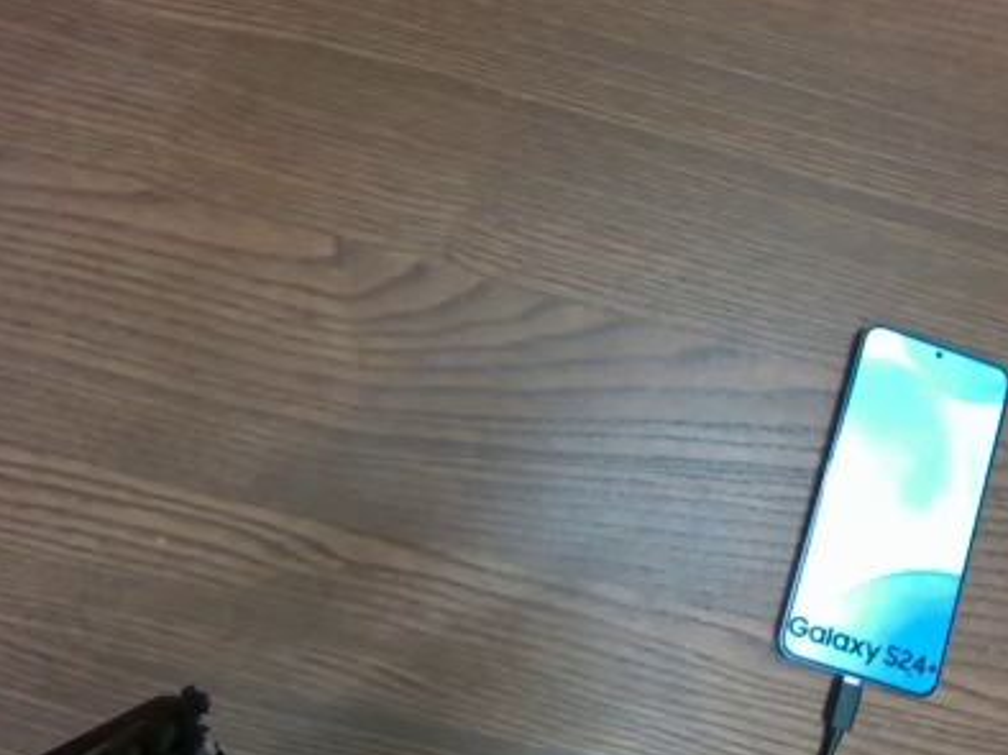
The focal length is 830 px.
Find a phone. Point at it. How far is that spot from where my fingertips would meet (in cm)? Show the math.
Where the fingertips would meet: at (597, 746), depth ≈ 9.5 cm
Phone: at (868, 620), depth ≈ 36.7 cm
Forward = object depth − fingertip depth = 36.7 − 9.5 = 27.2 cm
Right of the fingertips ≈ 11.7 cm
Down from the fingertips ≈ 4.1 cm
Total distance = √(forward² + right² + down²) = √(27.2² + 11.7² + 4.1²) = 29.9 cm
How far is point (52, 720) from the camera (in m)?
0.33
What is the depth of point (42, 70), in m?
0.36
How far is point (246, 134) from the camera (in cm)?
37.1
